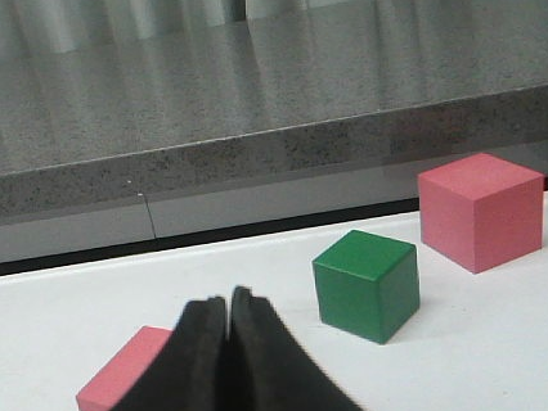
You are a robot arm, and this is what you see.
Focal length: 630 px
<question>Is point (27, 50) located more distant from the camera compared to point (239, 216)?</question>
<answer>yes</answer>
<question>How far is point (371, 409) from where the picture was taken?</question>
<answer>36.3 centimetres</answer>
<question>What distance separates point (198, 28) from the camera?</question>
<answer>111.0 centimetres</answer>
<question>distance from camera to point (8, 209)?</question>
<answer>54.2 centimetres</answer>
<question>Q: distance between point (8, 209) and point (239, 216)?</question>
<answer>20.5 centimetres</answer>
<question>distance from camera to point (221, 325)?</question>
<answer>11.2 centimetres</answer>
